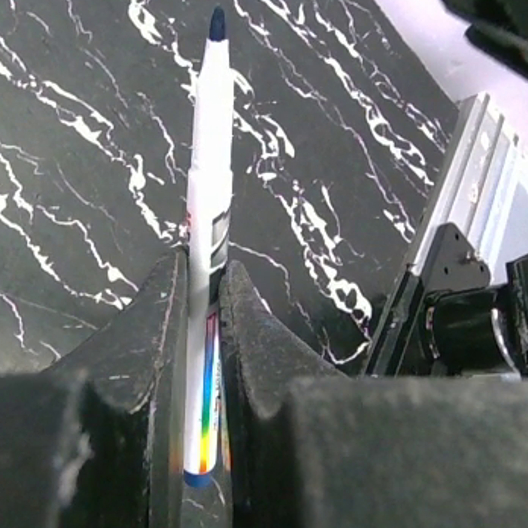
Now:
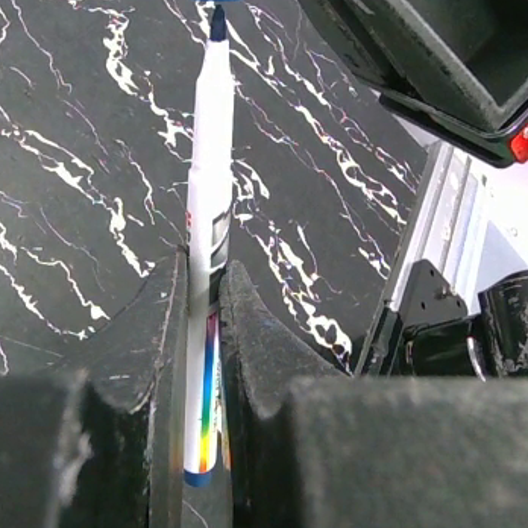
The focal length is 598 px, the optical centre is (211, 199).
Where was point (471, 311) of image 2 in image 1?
[495, 279]
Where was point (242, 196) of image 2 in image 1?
[266, 154]
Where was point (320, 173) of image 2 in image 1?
[348, 131]
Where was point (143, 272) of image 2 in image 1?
[161, 234]
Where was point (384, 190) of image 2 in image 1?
[413, 149]
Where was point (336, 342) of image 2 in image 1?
[355, 306]
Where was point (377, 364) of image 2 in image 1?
[395, 329]
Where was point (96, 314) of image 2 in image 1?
[113, 276]
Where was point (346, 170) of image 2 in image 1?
[375, 128]
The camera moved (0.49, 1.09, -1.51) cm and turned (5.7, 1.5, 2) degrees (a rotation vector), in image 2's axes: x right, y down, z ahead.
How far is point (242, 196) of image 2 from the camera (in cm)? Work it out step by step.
Same point in image 1: (266, 154)
Lens distortion: small
With the camera's turn undone = (266, 154) rotated by (-5.7, -1.5, -2) degrees = (250, 212)
Shift in y = 212 - 196 = 16 px
Pixels from centre = 212 - 199 = 13 px
Depth = (focal length * move down - pixels from centre * move ahead) / shift = (598 * 1.09 - 13 * (-1.51)) / 16 = (651.82 - (-19.63)) / 16 = 671.45 / 16 = 42.0 cm
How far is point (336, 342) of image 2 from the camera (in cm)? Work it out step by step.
Same point in image 1: (355, 306)
Lens distortion: small
With the camera's turn undone = (355, 306) rotated by (-5.7, -1.5, -2) degrees = (346, 363)
Shift in y = 363 - 342 = 21 px
Pixels from centre = 363 - 199 = 164 px
Depth = (focal length * move down - pixels from centre * move ahead) / shift = (598 * 1.09 - 164 * (-1.51)) / 21 = (651.82 - (-247.64)) / 21 = 899.46 / 21 = 42.8 cm
